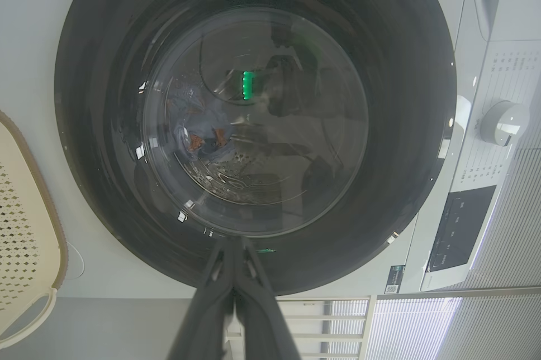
Input: Suppose the image is cut down the middle and the two halves trade places. Would the round knob then sit in the right-hand half?
Options: yes | no
Output: no
Input: For a grab at the centre of this view, which way should the robot correct to get the round knob, right or left?
Options: right | left
Output: right
